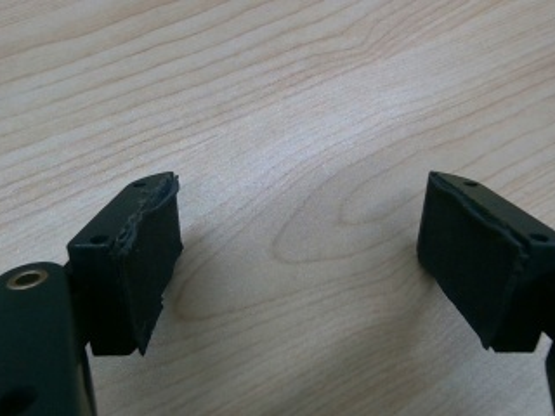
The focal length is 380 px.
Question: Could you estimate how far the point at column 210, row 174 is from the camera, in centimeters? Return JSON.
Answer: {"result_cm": 11.3}

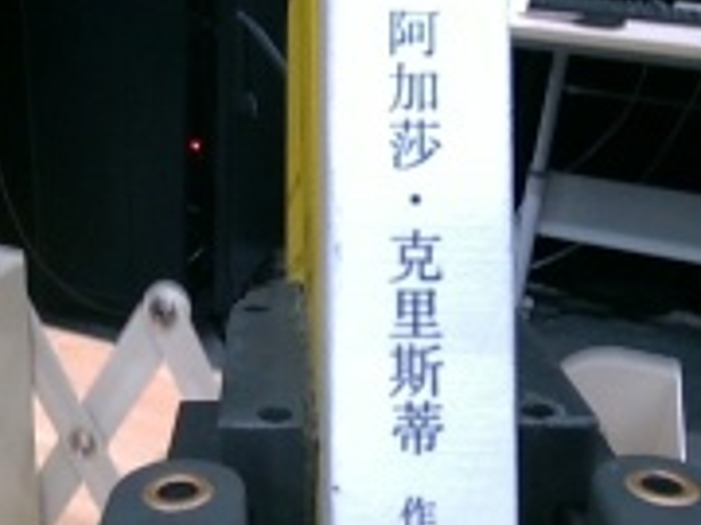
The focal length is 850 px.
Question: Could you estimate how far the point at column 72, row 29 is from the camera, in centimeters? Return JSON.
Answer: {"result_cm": 156.6}

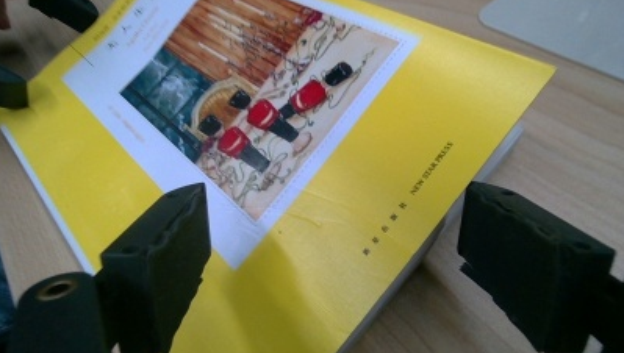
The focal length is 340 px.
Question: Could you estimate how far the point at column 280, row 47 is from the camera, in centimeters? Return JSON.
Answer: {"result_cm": 14.4}

